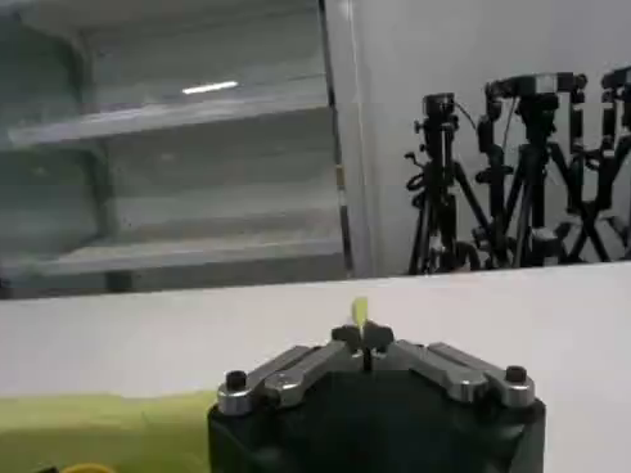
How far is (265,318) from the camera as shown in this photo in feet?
1.76

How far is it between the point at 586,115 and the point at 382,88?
69.7cm

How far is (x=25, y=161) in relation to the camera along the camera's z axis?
1295 millimetres

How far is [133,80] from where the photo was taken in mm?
1502

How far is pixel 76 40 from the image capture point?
149.1cm

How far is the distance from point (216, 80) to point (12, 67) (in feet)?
1.83

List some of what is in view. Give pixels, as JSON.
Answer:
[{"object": "shirt", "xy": [53, 424]}]

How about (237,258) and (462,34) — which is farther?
(462,34)

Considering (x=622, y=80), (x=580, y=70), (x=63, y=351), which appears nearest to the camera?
(x=63, y=351)

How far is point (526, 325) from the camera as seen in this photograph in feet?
1.38

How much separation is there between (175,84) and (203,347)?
122.8cm

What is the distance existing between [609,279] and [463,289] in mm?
179

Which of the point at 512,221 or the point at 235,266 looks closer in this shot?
the point at 512,221

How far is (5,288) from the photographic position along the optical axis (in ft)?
3.94

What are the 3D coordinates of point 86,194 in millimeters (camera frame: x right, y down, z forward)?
(-777, -142, 1519)

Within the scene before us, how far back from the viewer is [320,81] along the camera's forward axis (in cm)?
139.4

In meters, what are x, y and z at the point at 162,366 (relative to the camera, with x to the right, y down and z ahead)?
(-0.159, 0.137, 0.457)

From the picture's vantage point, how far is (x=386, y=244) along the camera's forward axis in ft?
5.20
